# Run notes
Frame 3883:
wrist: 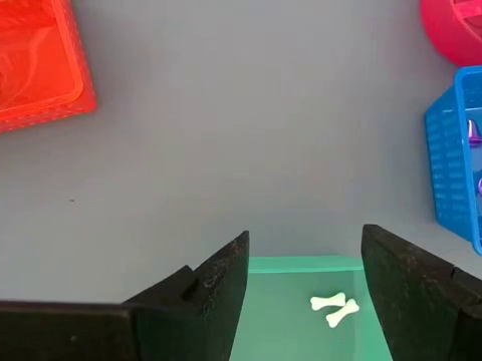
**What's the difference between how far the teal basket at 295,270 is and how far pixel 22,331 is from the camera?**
Something like 0.170 m.

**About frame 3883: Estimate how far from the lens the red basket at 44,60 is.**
Around 0.232 m.

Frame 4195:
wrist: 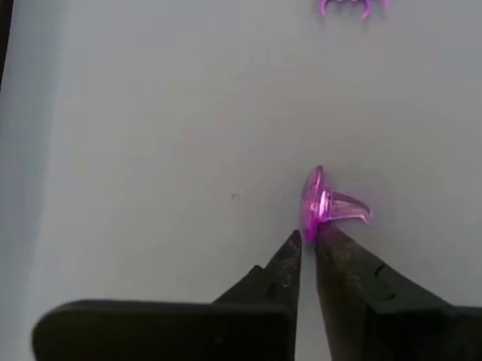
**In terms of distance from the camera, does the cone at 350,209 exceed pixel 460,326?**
yes

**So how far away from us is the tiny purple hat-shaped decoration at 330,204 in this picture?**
0.101 m.

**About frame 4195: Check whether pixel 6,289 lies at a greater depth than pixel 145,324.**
yes

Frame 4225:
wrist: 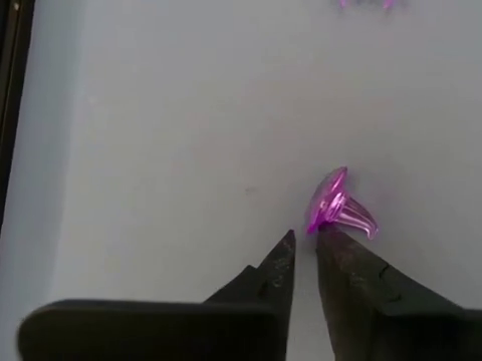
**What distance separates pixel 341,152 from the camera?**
I'd estimate 0.102 m.

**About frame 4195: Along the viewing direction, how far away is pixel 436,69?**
About 0.096 m.

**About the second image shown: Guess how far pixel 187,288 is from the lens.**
About 0.113 m.

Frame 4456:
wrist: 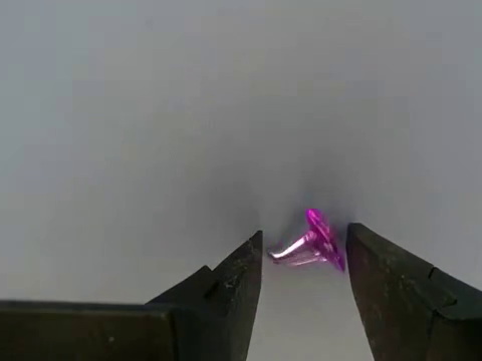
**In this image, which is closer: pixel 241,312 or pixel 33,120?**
Looks like pixel 241,312.

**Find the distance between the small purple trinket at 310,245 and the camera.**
Looks like 0.100 m.

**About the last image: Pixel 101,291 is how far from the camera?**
I'd estimate 0.106 m.

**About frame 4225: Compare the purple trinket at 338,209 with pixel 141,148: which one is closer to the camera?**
The closer one is the purple trinket at 338,209.

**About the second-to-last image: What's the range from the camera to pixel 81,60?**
Somewhere near 0.132 m.

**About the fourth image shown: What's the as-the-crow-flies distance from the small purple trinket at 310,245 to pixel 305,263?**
I'd say 0.006 m.

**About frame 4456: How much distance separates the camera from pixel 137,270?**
Close to 0.105 m.

